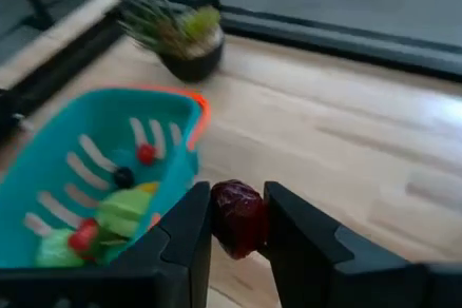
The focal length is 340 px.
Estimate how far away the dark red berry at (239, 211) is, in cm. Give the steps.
Actual size ≈ 2.2 cm
Endpoints: (239, 180), (239, 258)
Apparent size = 258 - 180 = 78 px
Depth = focal length · actual size / apparent size = 340 · 2.2 / 78 = 9.6 cm
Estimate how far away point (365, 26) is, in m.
1.922
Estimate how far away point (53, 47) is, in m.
0.659
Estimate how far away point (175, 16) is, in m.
0.466
